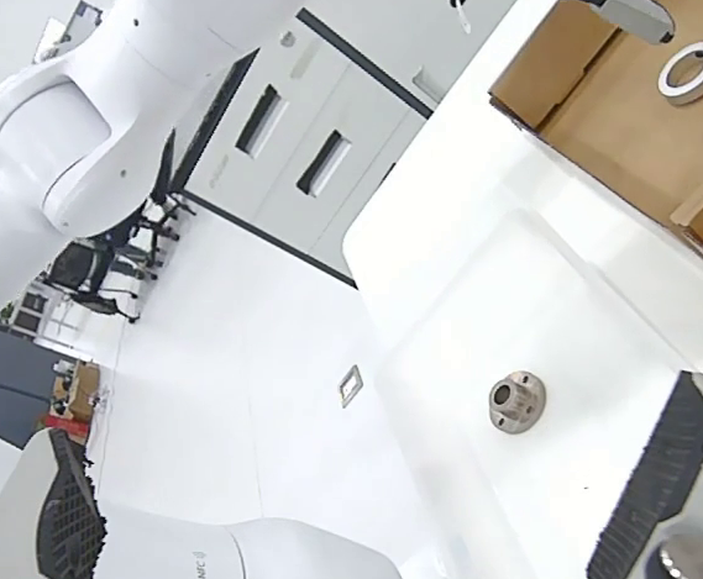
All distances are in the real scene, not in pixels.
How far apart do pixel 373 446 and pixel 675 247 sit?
1.501m

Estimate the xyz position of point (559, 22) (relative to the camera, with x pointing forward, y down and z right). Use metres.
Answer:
(0.617, -0.261, 0.198)

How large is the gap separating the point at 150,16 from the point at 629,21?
1.051 ft

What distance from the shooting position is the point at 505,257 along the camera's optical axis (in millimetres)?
616

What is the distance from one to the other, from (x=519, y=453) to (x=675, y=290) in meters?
0.179

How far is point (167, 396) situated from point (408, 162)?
3.430m

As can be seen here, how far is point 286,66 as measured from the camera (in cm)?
101.8

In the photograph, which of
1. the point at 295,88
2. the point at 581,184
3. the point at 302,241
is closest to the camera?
the point at 581,184

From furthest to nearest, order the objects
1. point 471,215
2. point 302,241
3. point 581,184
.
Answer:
1. point 302,241
2. point 471,215
3. point 581,184

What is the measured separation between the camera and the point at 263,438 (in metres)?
2.609

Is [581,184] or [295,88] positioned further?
[295,88]

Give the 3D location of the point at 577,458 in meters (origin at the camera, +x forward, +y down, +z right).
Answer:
(0.435, 0.129, 0.168)

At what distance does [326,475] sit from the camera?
2010mm

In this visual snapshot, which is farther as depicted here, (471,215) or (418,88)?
(418,88)

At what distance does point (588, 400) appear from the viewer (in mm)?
450

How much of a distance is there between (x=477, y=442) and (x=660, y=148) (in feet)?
0.985

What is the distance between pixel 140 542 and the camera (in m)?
0.461

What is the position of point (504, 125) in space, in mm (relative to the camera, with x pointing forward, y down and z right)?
(719, -189, 169)

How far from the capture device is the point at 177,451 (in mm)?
3434

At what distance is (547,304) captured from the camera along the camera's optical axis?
53.7 cm

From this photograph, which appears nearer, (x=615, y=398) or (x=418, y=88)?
(x=615, y=398)

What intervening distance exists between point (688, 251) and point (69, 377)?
16.973 feet

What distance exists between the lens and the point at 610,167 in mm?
545
